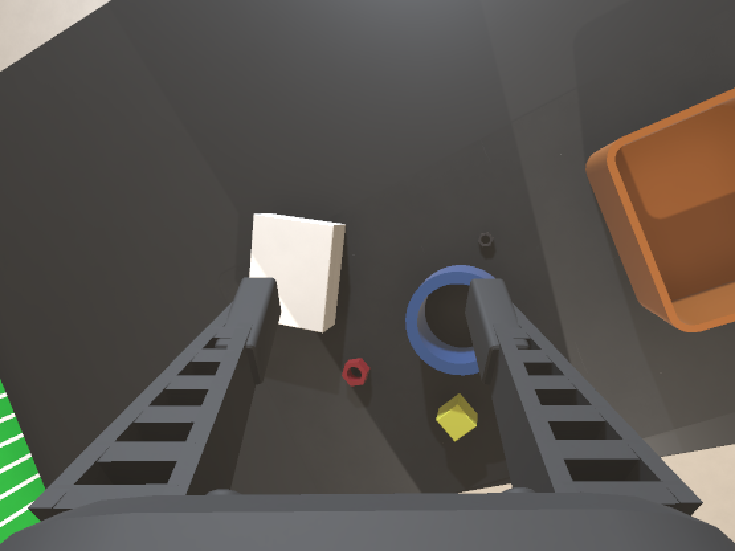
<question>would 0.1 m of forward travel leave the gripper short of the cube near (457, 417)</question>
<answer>yes</answer>
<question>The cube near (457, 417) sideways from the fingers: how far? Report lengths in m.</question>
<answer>right 0.078 m</answer>
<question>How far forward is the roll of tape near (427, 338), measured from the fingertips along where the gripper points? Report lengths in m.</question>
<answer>0.216 m</answer>
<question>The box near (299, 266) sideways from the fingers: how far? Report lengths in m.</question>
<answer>left 0.080 m</answer>
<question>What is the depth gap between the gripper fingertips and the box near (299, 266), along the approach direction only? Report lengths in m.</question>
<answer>0.271 m</answer>
